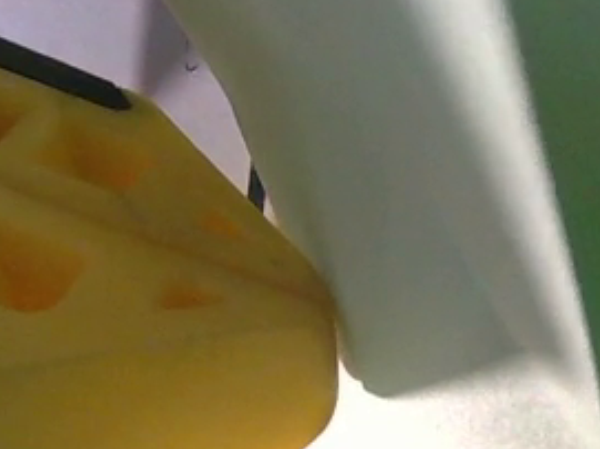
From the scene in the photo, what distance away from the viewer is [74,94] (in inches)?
3.98

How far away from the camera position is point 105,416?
7.2 centimetres

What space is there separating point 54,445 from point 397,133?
4.0 centimetres

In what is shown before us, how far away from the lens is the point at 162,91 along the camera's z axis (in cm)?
12.9

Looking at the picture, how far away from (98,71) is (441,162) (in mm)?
84

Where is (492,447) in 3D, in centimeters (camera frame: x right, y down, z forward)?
(1.8, 2.1, 8.0)

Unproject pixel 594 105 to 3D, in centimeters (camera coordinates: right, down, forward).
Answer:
(2.2, -0.9, 6.3)

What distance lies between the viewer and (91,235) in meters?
0.081

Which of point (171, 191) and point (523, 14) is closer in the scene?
point (523, 14)

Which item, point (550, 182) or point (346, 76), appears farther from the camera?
point (346, 76)

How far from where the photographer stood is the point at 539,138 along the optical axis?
6.7 centimetres

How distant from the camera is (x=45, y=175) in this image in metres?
0.087

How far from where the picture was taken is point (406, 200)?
83mm

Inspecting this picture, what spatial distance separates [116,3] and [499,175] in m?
0.083

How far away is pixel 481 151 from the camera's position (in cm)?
7.3

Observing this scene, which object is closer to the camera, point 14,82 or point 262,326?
point 262,326

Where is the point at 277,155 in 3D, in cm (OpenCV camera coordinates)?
(-0.2, -0.7, 9.6)

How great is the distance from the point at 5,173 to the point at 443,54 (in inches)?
1.65

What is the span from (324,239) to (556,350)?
3.1cm

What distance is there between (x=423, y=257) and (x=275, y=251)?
0.015m

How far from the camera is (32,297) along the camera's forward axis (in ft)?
0.270
